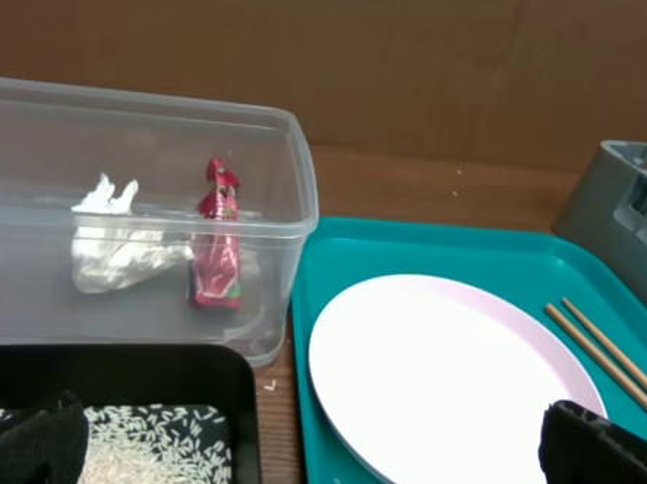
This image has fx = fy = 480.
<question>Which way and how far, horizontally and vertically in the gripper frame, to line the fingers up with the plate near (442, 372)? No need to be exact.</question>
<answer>Right 8 centimeters, then down 14 centimeters.</answer>
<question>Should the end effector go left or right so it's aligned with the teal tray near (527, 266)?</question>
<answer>Right.</answer>
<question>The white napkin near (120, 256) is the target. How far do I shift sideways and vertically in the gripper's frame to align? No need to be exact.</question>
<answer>Left 10 centimeters, then down 4 centimeters.</answer>
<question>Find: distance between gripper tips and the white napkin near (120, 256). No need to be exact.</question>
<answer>19 centimeters.</answer>
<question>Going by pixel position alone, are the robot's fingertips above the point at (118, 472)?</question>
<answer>Yes.</answer>
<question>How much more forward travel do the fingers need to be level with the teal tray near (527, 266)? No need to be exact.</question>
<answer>33 centimeters.</answer>
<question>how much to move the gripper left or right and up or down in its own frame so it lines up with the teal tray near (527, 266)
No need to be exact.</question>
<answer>Right 20 centimeters, then down 14 centimeters.</answer>
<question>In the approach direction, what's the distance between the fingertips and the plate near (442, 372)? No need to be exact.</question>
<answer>18 centimeters.</answer>
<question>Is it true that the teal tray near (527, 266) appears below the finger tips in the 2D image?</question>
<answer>No.</answer>
